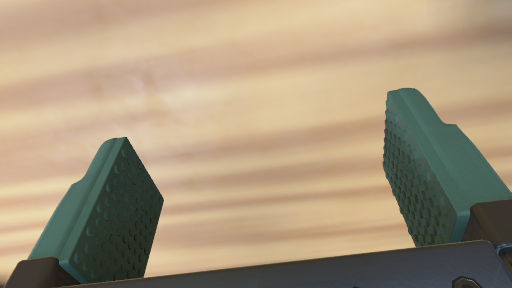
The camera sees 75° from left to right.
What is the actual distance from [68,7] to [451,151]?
21.9 centimetres

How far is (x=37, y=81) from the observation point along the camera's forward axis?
236mm

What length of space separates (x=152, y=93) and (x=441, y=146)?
0.203 meters

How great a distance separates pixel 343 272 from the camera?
0.202ft

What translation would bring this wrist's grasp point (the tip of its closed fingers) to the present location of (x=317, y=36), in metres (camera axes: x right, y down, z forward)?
(0.038, -0.073, 0.085)

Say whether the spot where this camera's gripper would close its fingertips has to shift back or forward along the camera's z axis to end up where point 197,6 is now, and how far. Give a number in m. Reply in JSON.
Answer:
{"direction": "forward", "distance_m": 0.072}

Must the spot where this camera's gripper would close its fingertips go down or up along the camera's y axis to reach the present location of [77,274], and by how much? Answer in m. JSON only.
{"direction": "down", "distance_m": 0.032}

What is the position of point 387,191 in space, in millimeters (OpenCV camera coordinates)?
(124, 45, 315)

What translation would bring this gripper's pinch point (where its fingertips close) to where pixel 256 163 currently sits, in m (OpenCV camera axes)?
(-0.001, 0.014, 0.159)

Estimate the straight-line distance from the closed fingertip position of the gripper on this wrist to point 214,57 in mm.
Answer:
116

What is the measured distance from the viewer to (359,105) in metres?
0.251

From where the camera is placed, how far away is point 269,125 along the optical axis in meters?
0.263

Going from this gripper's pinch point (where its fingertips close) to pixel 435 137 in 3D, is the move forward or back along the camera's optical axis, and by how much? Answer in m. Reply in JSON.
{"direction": "back", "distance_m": 0.040}

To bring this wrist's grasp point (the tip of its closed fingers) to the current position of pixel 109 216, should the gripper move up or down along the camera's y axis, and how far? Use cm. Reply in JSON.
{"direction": "down", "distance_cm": 2.0}

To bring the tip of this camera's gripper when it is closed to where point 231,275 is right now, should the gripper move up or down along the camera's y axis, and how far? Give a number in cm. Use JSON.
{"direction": "down", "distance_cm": 2.3}

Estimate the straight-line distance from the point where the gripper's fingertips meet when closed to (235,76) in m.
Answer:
0.116

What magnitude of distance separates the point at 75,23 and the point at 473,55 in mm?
261

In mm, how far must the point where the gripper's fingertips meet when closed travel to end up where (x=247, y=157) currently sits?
155

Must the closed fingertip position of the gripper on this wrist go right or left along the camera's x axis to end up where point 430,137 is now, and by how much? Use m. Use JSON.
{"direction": "right", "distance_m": 0.046}

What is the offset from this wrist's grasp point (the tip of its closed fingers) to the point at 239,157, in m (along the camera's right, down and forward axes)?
(-0.016, 0.008, 0.154)
